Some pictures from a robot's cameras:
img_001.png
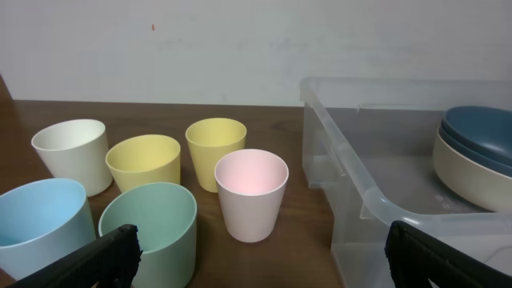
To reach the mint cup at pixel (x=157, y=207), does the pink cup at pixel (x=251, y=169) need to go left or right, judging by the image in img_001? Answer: Left.
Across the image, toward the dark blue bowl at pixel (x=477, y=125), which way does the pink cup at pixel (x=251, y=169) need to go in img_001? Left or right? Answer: Right.
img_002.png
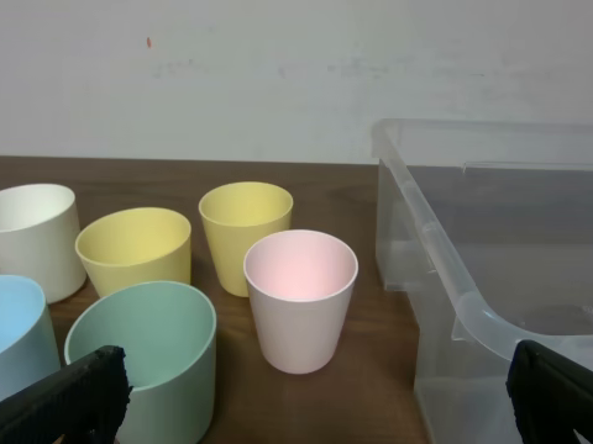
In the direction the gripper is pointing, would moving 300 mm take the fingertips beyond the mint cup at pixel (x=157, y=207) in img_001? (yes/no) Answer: Yes.
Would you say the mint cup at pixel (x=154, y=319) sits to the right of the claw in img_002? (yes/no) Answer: No.
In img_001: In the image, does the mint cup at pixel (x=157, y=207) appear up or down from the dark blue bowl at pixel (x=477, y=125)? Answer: Down.
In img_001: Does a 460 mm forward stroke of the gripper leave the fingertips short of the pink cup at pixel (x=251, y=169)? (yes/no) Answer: No.
